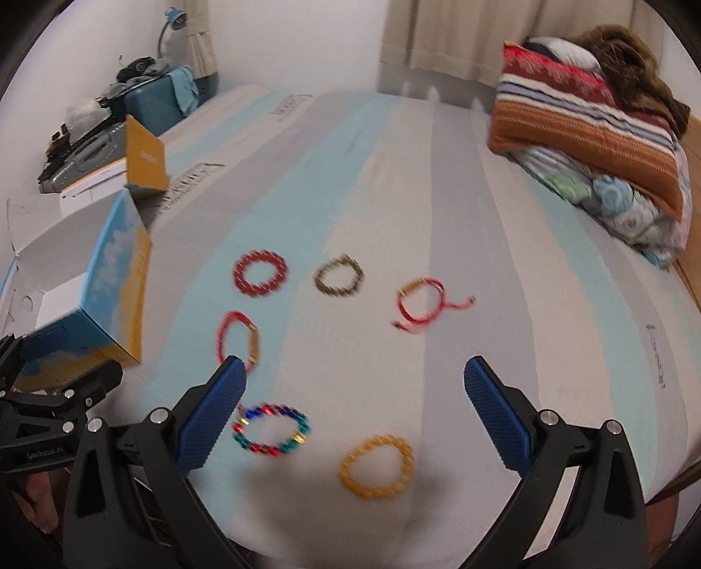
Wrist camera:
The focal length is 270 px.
Of the two, point 200,319 and point 249,419, the farther is point 200,319.
In camera coordinates, point 320,286 has a depth of 31.9 centimetres.
Point 428,482 is at a depth of 19.5 centimetres.
The camera is separated from point 248,318 by 28.8 centimetres.
The camera is separated from point 226,246 by 35.9 centimetres.
